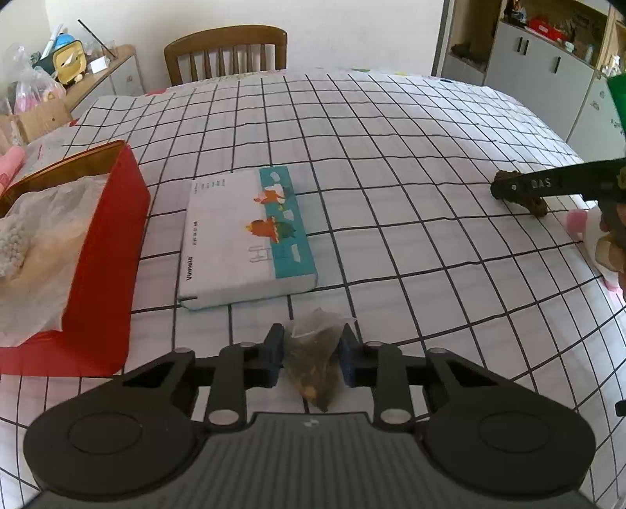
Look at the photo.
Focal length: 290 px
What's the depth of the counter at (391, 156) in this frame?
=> 0.286 meters
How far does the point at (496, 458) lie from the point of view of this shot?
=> 0.039 meters
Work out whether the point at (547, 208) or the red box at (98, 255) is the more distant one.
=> the point at (547, 208)
